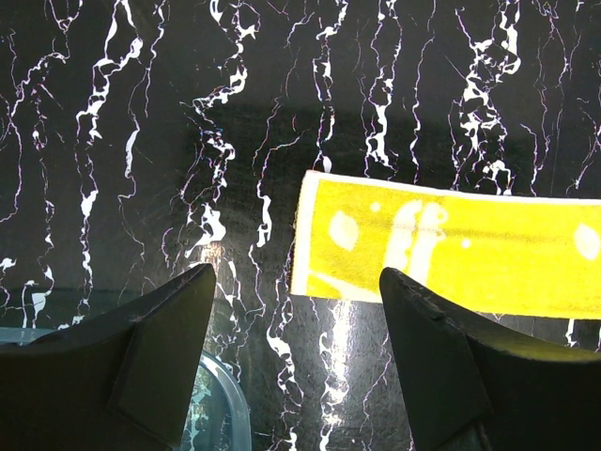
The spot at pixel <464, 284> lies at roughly 0.379 m from the camera.
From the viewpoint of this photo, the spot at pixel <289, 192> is 0.374 m away.
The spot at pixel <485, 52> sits 0.382 m from the camera.
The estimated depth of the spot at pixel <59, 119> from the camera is 0.360 m.
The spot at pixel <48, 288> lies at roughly 0.363 m from the camera.
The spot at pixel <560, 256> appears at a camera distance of 0.381 m.
